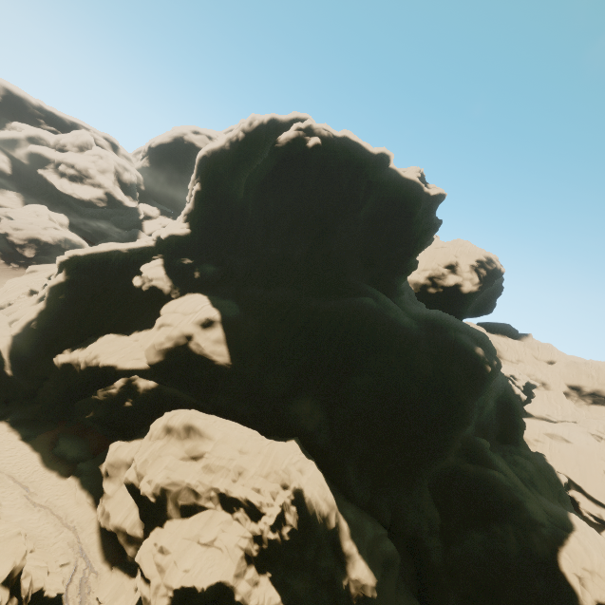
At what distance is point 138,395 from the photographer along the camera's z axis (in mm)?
27745

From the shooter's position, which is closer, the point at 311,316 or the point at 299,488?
the point at 299,488

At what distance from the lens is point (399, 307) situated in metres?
44.8

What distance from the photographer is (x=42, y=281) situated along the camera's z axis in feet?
146

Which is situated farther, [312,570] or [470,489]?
[470,489]

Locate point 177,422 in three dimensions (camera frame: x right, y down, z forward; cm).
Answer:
(-895, 853, 2173)

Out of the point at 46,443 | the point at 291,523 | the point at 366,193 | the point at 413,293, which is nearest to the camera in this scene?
the point at 291,523

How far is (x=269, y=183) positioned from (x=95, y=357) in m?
25.5

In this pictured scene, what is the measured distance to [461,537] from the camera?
99.4ft

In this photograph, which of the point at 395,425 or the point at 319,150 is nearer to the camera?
the point at 395,425

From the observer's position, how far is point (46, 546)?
2117 cm

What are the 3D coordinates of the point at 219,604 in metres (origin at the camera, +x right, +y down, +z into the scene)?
(-4.50, 16.46, 16.58)

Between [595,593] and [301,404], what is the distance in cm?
2838

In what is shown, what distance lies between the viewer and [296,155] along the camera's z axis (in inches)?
1359

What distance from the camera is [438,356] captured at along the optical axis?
33.9 m

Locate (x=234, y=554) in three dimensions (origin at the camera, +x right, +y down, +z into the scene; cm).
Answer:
(-398, 1467, 1773)

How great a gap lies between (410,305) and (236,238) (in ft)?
95.7

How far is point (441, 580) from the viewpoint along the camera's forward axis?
2763cm

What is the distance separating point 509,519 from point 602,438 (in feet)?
164

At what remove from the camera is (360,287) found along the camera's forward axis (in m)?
41.2

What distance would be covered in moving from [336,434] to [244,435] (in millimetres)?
10703

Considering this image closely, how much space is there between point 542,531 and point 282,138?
47925 millimetres

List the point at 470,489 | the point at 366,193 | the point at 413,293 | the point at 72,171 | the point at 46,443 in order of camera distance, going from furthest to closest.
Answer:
the point at 72,171 → the point at 413,293 → the point at 366,193 → the point at 470,489 → the point at 46,443
